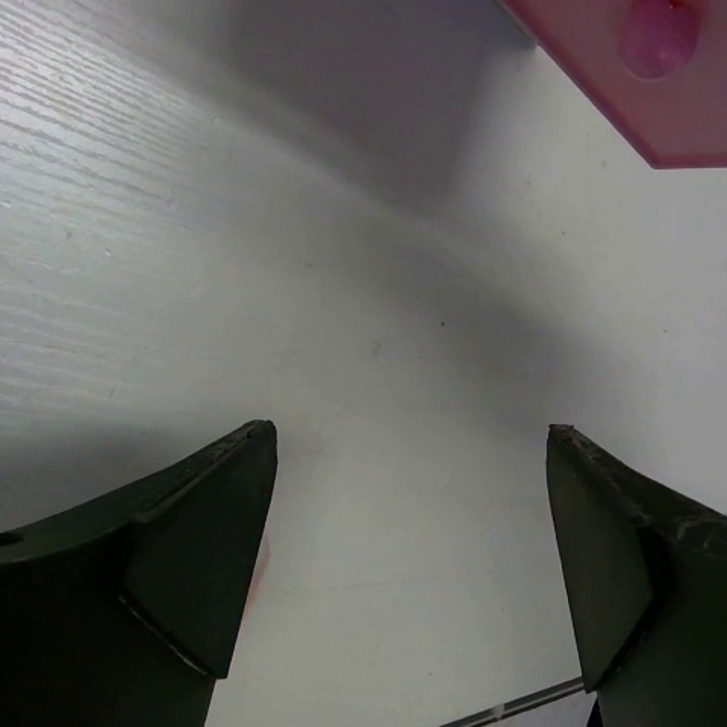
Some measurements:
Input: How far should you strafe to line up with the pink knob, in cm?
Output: 6.1 centimetres right
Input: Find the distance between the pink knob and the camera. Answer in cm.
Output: 14.3 centimetres
